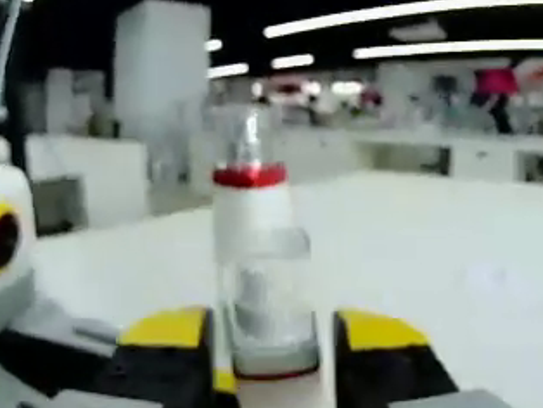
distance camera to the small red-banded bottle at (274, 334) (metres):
0.11
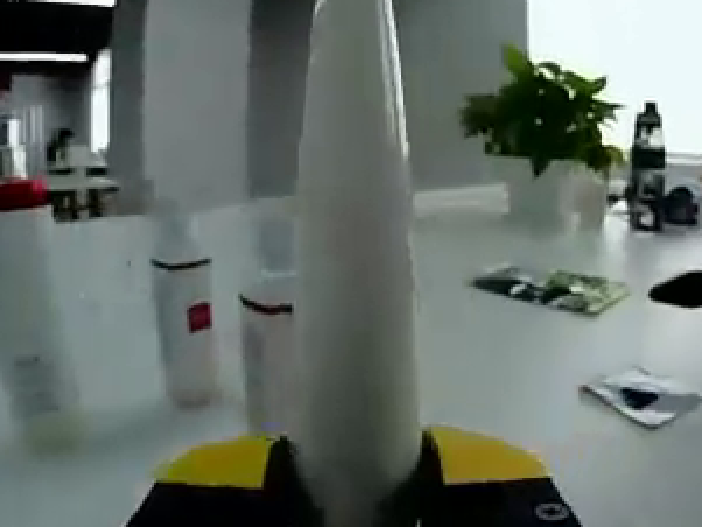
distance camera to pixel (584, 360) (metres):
0.31
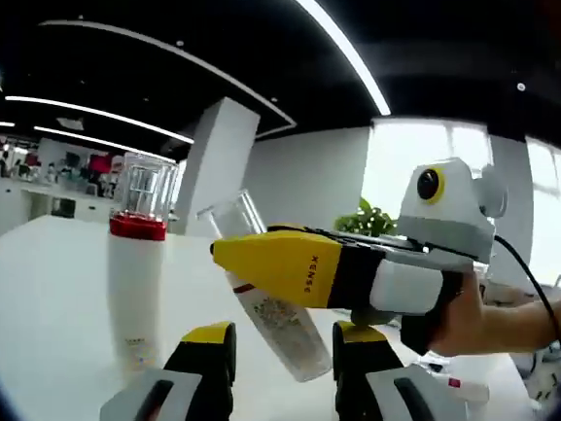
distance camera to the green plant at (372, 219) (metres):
0.92
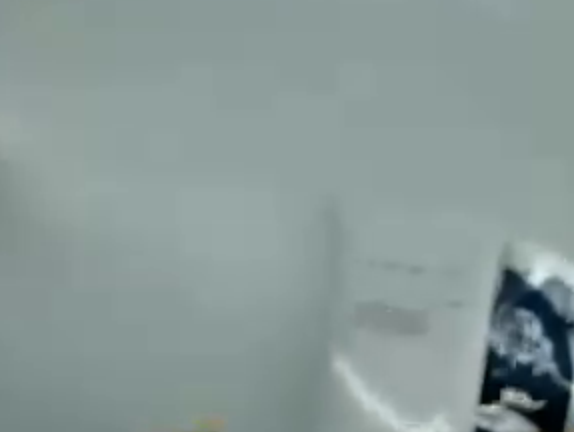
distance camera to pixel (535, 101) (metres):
0.17
